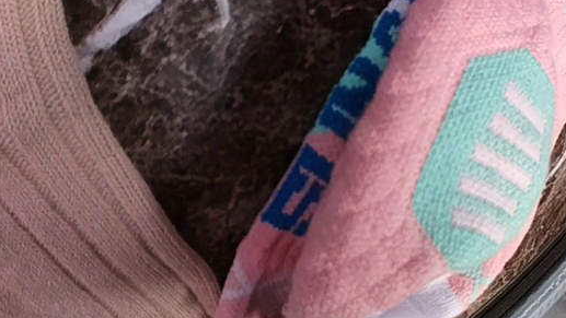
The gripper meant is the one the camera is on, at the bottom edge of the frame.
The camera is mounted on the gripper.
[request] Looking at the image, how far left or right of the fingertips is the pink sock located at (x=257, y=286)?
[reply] 15 mm left
